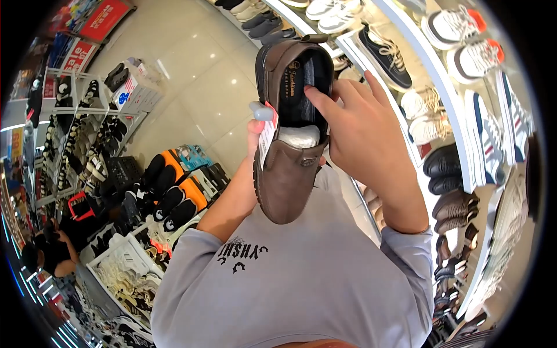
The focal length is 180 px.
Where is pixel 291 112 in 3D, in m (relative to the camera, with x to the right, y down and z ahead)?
(0.030, -0.086, 0.222)

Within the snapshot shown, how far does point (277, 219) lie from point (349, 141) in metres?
0.160

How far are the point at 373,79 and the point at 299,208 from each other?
0.208m

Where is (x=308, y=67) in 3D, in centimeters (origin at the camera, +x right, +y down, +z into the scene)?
(5.1, -14.1, 19.2)

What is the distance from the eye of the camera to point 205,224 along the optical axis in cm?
32.5

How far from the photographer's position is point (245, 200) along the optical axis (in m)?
0.322

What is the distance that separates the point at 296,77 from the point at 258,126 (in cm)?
8.1

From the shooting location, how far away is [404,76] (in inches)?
16.62

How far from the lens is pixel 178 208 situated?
927 millimetres

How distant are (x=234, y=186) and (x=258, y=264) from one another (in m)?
0.151

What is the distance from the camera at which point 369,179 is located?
15.6cm

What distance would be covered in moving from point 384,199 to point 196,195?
0.951 m

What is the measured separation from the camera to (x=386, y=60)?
404 millimetres

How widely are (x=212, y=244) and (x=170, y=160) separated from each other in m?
0.804

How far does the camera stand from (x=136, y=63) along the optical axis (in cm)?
110.9

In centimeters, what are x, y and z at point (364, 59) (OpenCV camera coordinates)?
(35.0, -43.0, 46.9)

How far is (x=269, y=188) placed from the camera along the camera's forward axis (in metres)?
0.230

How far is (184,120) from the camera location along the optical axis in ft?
4.877
